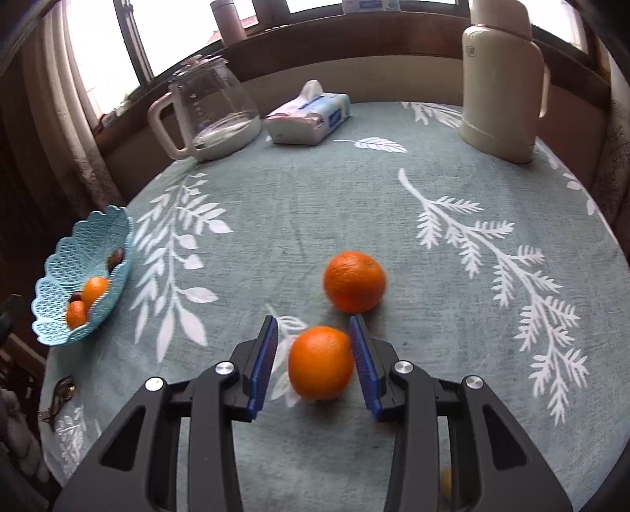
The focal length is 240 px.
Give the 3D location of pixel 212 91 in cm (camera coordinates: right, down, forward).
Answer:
(-17.4, -29.4, 32.0)

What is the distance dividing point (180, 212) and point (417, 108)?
1.402ft

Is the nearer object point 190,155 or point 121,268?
point 121,268

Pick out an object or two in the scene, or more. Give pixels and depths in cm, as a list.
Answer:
- tablecloth [315,205]: 23.0 cm

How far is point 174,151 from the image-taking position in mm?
356

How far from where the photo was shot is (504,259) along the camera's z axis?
145 mm

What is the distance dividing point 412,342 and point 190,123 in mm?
468

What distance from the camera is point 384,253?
0.177 meters

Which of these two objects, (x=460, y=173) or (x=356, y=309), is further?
(x=460, y=173)

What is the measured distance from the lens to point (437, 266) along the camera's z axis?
159mm

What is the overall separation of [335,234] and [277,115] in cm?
24.2

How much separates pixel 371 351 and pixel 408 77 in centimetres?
57.0

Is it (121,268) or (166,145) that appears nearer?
(121,268)

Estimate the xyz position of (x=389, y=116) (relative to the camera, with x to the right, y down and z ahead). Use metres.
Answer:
(0.130, -0.244, 0.345)

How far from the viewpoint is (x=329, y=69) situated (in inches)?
16.66

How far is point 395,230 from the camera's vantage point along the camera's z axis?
18.9cm

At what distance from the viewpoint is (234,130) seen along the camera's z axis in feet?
1.236

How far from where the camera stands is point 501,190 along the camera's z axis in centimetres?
18.9
